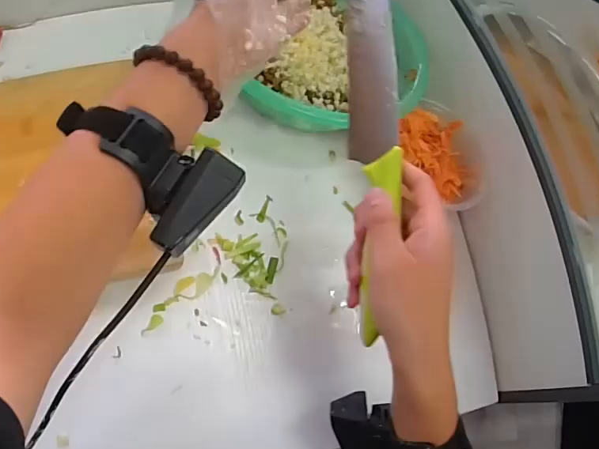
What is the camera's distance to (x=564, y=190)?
1.278ft

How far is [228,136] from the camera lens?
460 mm

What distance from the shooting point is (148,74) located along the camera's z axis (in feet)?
0.947

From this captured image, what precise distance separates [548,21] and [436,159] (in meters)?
0.182

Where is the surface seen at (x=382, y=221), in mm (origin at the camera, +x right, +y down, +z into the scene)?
(54, -3, 312)

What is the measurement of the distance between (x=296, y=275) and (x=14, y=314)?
0.876ft

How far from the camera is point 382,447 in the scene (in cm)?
33.0

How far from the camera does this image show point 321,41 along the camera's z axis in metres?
0.478

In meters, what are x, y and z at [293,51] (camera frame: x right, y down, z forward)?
(0.003, -0.172, 0.464)

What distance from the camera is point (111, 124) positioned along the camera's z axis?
266 millimetres

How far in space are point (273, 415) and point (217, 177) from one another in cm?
21.6

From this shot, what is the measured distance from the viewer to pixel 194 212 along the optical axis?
11.50 inches

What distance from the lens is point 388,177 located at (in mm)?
329

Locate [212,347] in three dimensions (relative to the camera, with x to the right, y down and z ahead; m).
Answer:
(-0.072, 0.102, 0.390)

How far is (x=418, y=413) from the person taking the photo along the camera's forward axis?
309mm
